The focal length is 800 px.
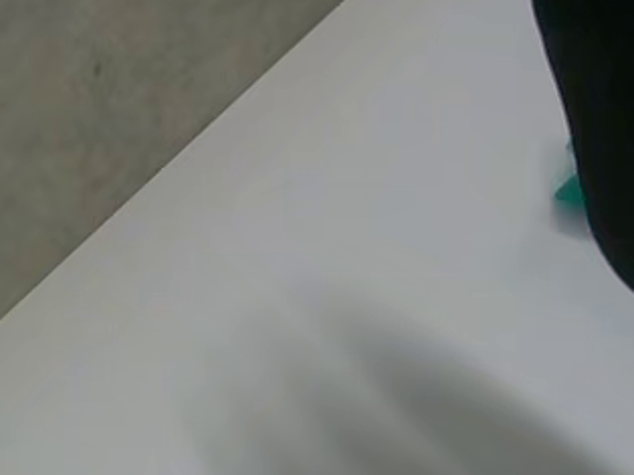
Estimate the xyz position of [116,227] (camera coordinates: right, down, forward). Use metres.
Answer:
(-0.167, -0.008, 0.647)

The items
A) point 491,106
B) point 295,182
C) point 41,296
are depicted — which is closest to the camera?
point 491,106

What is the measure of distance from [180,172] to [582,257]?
15.84 inches

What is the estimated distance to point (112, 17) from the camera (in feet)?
2.072

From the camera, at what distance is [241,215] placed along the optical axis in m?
0.494

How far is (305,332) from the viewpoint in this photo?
1.169ft

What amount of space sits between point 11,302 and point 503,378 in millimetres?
509

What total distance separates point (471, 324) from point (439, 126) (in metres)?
0.146

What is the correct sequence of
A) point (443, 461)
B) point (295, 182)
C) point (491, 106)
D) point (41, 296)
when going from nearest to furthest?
point (443, 461) < point (491, 106) < point (295, 182) < point (41, 296)

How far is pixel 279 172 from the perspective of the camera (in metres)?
0.505

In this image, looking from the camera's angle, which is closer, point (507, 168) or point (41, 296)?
point (507, 168)

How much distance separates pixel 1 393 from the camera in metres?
0.537

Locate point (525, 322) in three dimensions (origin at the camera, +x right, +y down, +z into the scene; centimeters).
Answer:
(7.1, 2.9, 28.9)

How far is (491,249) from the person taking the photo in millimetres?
325

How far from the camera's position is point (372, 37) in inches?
22.81

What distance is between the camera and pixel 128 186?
0.676 meters

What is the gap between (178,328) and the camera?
1.426 feet

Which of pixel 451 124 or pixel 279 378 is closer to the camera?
pixel 279 378

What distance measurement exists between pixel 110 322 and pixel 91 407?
3.19 inches

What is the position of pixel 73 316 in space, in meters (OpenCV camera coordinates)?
(-0.175, 0.057, 0.556)

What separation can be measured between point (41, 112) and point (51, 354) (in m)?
0.218

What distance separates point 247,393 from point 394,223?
4.07 inches

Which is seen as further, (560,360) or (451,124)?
(451,124)
